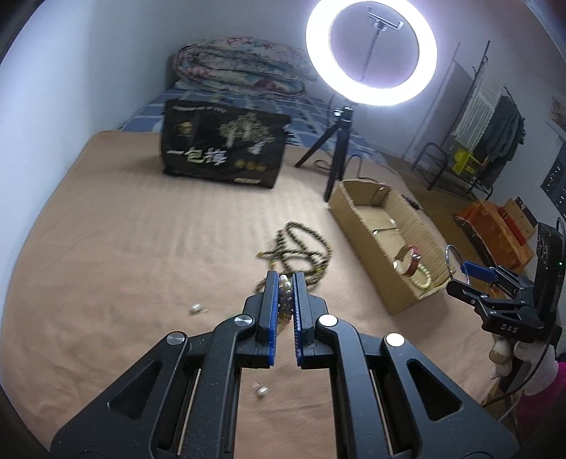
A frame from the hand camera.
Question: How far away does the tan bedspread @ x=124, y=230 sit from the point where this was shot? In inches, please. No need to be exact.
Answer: About 11 inches.

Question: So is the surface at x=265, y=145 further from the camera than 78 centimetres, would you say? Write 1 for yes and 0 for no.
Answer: 0

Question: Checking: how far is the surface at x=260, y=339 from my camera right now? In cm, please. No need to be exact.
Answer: About 7 centimetres.

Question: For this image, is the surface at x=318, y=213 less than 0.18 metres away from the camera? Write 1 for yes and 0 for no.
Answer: 0

